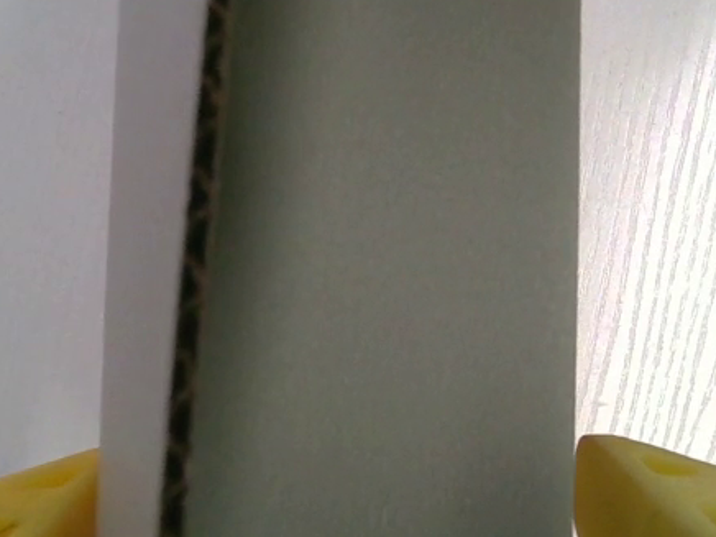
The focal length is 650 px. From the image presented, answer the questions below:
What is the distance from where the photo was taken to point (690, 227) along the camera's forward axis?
172 millimetres

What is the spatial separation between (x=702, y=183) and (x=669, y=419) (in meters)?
0.064

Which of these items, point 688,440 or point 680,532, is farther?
point 688,440

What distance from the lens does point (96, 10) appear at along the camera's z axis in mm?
168

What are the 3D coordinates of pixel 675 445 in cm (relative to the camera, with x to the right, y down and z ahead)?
(8.5, 4.8, 17.8)

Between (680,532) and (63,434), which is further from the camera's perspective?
(63,434)

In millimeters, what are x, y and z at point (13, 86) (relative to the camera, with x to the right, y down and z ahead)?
(-94, -50, 170)

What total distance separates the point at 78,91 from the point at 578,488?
0.154 m

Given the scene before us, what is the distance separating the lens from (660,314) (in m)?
0.175

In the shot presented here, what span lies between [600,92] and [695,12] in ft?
0.104

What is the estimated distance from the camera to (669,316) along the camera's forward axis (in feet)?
0.573

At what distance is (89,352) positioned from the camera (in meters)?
0.176

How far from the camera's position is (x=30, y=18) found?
0.552ft

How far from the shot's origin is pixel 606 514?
8.4cm

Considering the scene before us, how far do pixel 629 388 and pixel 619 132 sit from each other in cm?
6.8

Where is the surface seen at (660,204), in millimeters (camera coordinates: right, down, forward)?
(80, -17, 172)

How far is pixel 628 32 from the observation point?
0.168m

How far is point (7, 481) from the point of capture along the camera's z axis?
0.080m
